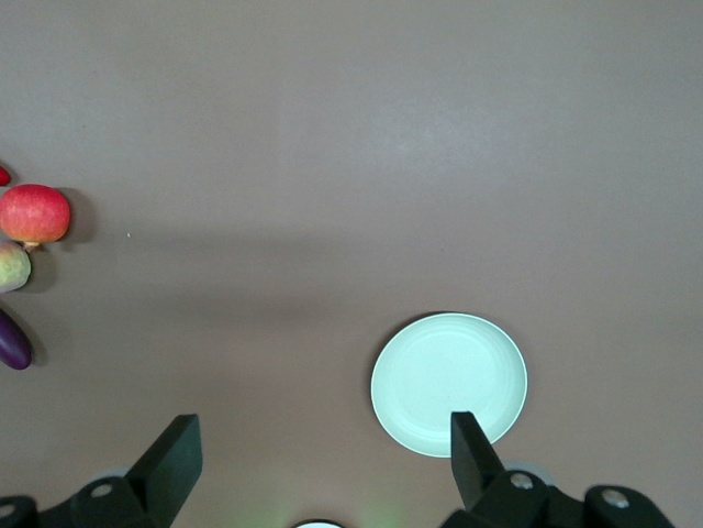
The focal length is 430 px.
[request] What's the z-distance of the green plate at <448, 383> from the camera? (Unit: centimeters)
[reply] 62.8 cm.
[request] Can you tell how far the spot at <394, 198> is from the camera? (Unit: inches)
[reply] 22.9 in.
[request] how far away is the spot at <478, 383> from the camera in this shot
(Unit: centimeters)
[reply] 62.8 cm.
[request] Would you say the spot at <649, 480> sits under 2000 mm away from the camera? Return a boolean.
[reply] True
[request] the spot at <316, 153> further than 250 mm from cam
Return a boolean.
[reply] True
